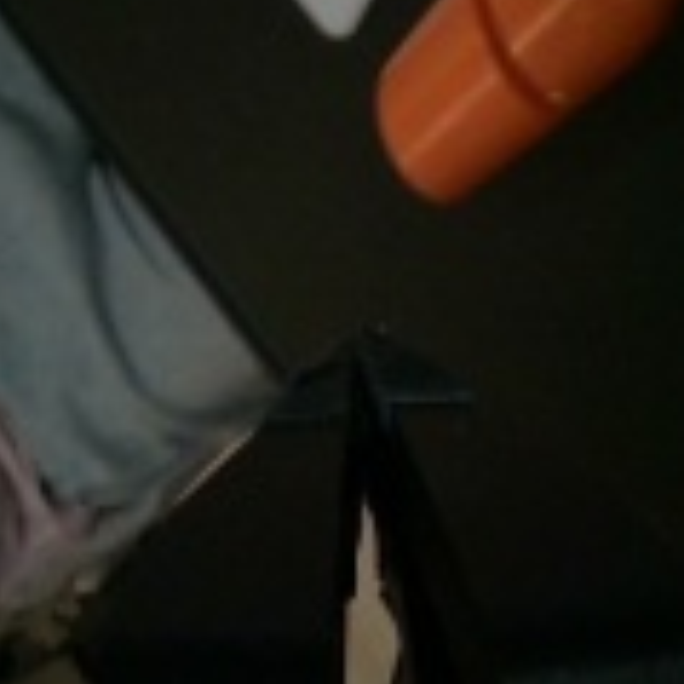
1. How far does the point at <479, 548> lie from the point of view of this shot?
about 8.6 centimeters
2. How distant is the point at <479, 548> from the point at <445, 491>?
about 1.1 centimeters
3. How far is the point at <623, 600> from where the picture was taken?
about 7.7 centimeters
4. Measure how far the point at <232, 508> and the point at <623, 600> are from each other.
about 3.8 centimeters
